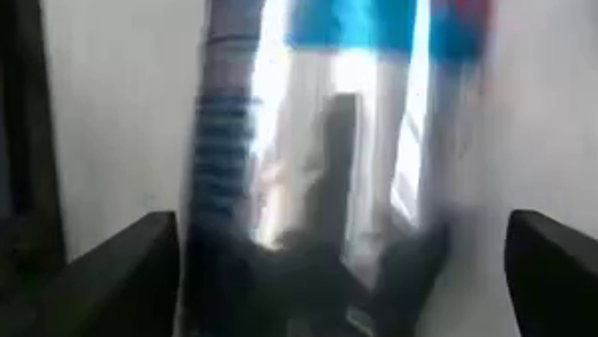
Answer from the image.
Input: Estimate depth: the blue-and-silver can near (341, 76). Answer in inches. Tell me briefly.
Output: The camera is 3.5 in from the blue-and-silver can near (341, 76).
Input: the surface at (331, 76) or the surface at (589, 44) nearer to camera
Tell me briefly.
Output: The surface at (331, 76) is nearer the lens.
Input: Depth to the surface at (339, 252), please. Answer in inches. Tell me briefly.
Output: It's roughly 3.4 in from the lens.
